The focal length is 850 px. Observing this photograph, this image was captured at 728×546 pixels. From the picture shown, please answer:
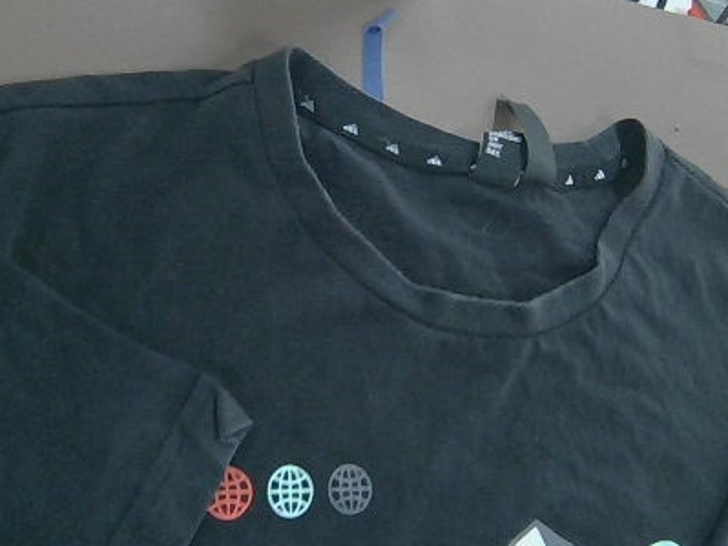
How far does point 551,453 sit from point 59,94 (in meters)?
0.239

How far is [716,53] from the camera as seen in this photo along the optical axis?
49.7cm

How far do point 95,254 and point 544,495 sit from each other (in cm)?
19.9

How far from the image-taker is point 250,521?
29.1 centimetres

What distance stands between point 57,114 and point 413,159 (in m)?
0.149

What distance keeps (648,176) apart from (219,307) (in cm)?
22.8

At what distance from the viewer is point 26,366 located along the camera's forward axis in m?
0.270

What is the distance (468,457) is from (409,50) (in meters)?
0.186

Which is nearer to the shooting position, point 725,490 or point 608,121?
point 725,490

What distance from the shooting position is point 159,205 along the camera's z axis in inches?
12.25

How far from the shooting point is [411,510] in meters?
0.318

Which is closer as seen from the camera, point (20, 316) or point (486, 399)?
point (20, 316)

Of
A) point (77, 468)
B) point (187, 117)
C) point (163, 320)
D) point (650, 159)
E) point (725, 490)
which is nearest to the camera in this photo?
point (77, 468)

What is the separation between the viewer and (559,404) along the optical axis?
0.363m

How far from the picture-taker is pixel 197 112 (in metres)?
0.329

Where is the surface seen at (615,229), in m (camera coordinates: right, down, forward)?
(0.121, -0.021, 0.411)

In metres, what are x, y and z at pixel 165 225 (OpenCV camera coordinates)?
(-0.073, -0.017, 0.310)

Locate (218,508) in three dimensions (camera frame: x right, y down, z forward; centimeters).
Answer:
(-4.9, 7.9, 28.7)

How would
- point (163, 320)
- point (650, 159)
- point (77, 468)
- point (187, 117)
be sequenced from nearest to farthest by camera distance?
point (77, 468) < point (163, 320) < point (187, 117) < point (650, 159)

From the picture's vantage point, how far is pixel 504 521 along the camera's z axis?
33.4cm

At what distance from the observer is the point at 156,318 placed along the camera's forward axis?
297mm

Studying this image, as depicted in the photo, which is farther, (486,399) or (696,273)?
(696,273)

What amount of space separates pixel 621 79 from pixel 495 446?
0.726 ft
